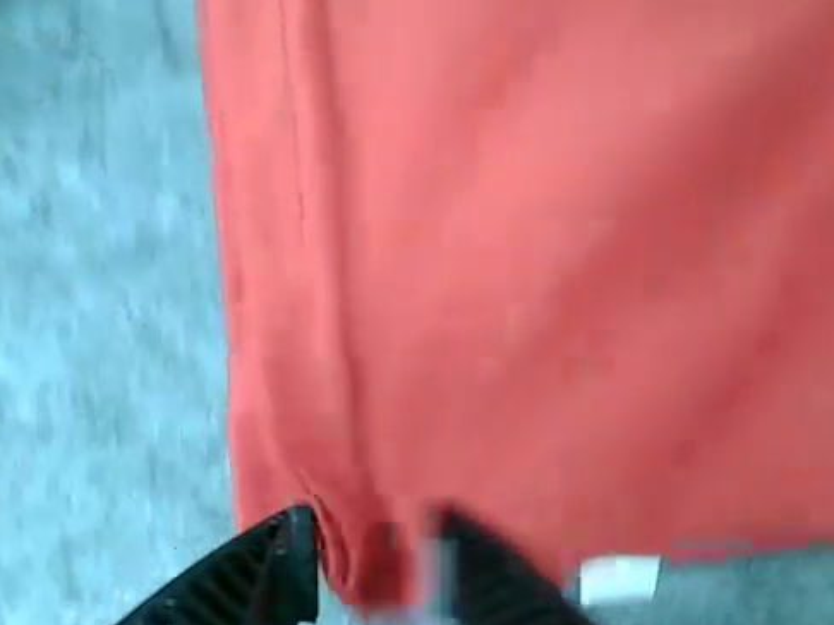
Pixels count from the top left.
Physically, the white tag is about 1.6 centimetres in length.
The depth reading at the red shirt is 15.2 centimetres.
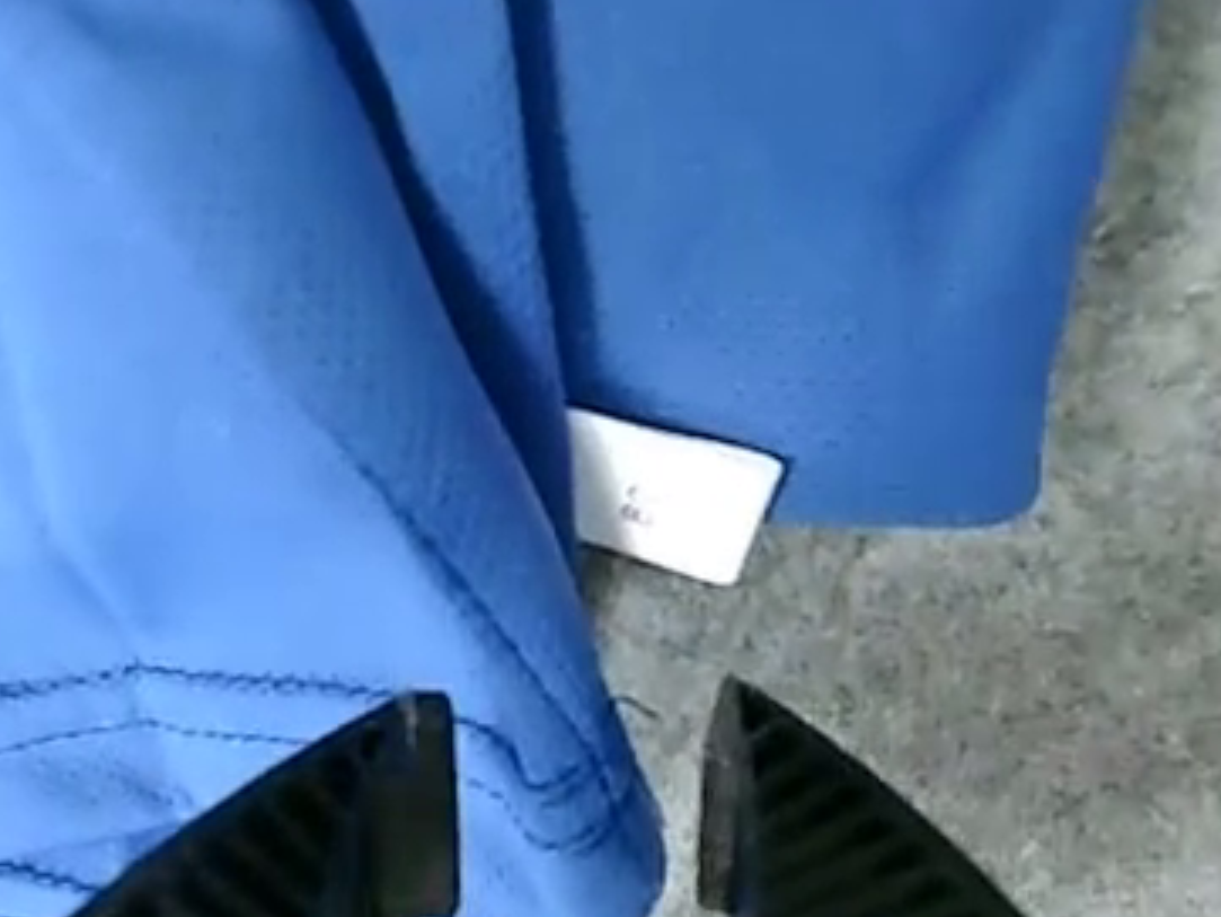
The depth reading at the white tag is 13.8 centimetres.
